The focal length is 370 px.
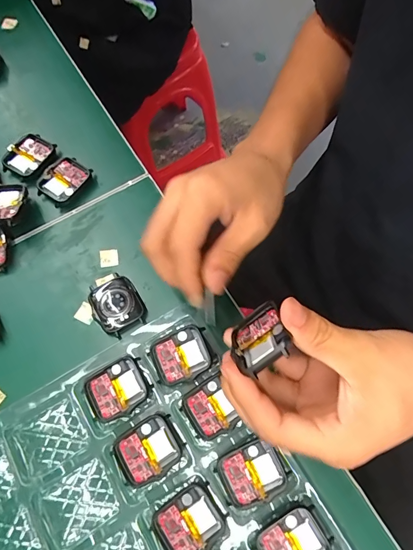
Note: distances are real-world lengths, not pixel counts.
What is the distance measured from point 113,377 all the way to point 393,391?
19.0 centimetres

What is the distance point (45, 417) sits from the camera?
10.93 inches

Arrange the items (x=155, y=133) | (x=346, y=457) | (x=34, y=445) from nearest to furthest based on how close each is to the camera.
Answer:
(x=346, y=457) < (x=34, y=445) < (x=155, y=133)

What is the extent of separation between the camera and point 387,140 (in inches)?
11.47

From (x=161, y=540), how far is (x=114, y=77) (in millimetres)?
734

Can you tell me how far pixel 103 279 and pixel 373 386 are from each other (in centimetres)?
22.1

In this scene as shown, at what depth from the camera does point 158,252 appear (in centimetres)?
24.5

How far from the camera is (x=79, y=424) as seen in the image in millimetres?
276

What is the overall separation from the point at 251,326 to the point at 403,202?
0.181m

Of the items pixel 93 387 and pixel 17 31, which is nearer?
pixel 93 387

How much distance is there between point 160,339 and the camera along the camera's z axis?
0.287m

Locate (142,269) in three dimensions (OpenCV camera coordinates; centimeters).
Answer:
(-5.6, -0.5, 32.0)

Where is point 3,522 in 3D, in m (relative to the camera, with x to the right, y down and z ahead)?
(-0.139, 0.170, 0.253)

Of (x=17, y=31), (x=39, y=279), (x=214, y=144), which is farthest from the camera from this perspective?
(x=214, y=144)

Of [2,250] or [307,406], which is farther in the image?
[2,250]

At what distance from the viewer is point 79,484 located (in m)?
0.261

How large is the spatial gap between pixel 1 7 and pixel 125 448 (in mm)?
566

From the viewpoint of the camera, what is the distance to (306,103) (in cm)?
33.4

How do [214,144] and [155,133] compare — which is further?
[155,133]

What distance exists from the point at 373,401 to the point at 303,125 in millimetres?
243

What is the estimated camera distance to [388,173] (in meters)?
0.302

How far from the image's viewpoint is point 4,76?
0.401 metres

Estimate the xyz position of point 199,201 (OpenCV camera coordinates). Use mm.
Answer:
(-4, -49, 241)
